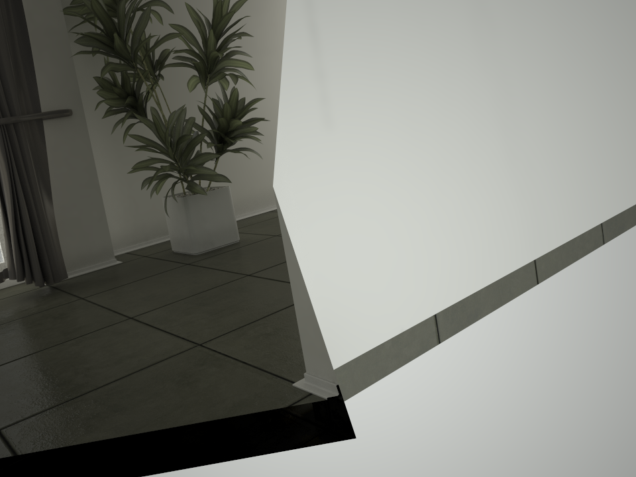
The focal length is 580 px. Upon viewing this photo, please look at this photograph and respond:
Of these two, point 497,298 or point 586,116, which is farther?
point 586,116

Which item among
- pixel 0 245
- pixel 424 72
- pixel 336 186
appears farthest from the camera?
pixel 0 245

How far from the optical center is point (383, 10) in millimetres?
1701

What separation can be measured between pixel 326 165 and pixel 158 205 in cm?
280

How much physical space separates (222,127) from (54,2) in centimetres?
122

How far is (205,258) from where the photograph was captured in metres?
3.38

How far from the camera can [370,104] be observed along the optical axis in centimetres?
168

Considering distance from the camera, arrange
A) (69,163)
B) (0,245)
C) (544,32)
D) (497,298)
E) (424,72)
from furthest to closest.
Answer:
(69,163)
(0,245)
(544,32)
(497,298)
(424,72)

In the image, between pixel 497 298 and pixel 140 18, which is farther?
pixel 140 18

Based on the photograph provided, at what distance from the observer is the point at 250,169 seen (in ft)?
15.1

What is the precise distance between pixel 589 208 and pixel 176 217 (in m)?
2.28

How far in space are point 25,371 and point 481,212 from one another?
166cm

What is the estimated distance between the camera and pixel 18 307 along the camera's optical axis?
9.78 ft

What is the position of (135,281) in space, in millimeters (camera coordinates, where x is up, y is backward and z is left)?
(-223, -3092, 950)

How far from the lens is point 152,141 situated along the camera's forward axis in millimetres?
3232

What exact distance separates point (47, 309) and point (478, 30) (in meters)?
2.30

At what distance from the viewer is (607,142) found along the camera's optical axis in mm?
2663

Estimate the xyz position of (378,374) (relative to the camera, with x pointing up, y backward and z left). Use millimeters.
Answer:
(-395, -1757, -177)

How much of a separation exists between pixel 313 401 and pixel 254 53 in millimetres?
3641

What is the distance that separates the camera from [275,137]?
4.75m

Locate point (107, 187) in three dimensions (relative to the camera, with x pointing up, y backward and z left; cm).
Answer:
(34, -390, 141)

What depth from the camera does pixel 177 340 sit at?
2.10 meters
